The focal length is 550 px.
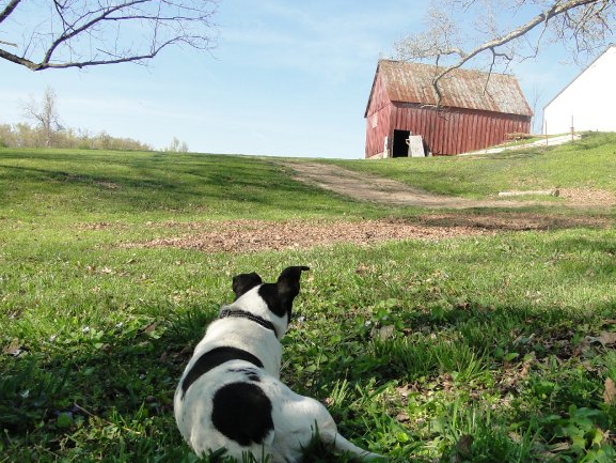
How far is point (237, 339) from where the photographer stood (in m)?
3.66

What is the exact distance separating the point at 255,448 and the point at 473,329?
237cm

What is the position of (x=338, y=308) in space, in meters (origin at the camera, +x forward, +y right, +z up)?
(5.95, 0.33, -0.83)

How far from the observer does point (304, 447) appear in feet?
9.85

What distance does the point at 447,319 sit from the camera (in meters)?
5.25

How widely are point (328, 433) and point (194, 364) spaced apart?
0.94 metres

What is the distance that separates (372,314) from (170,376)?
2.12 m

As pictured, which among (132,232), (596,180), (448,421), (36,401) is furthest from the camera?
(596,180)

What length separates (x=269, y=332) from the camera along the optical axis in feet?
13.0

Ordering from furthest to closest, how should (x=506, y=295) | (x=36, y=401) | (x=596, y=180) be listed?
(x=596, y=180) → (x=506, y=295) → (x=36, y=401)

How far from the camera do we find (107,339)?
17.2ft

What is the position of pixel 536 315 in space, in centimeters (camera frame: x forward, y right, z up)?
(502, 209, -77)

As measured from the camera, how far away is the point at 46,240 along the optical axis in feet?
43.2

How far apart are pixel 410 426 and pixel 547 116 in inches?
2211

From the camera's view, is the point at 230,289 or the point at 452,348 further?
the point at 230,289

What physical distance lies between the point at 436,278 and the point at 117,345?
151 inches

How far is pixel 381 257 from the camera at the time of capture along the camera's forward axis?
28.2 ft

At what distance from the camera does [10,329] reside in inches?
212

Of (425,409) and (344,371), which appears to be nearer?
(425,409)

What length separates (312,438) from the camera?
2999 mm

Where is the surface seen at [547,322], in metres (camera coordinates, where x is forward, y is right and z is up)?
(4.86, 2.12, -0.81)

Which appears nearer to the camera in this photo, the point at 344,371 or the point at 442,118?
the point at 344,371

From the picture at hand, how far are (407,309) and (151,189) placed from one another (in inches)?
769
